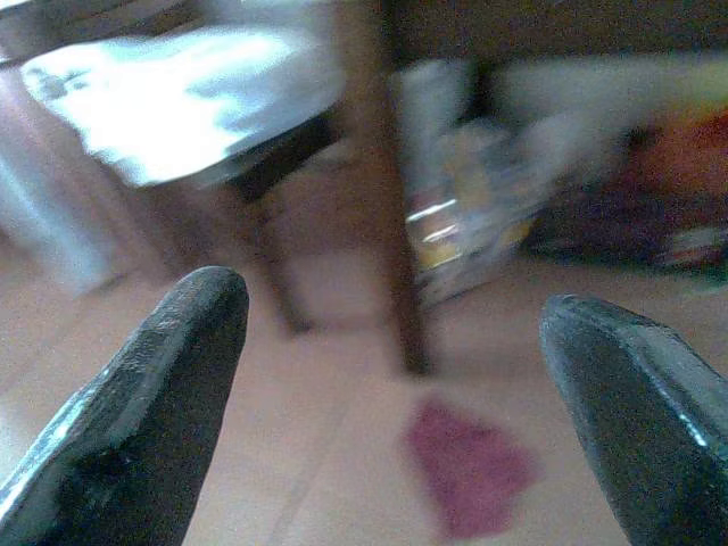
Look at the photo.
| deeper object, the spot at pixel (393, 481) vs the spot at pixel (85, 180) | The spot at pixel (85, 180). |
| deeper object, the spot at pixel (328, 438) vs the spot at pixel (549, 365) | The spot at pixel (328, 438). |
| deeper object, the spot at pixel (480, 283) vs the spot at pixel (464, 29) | The spot at pixel (480, 283). |
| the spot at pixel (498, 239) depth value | 36.4 in. |
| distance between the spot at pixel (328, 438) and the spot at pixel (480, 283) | 18.3 in. |
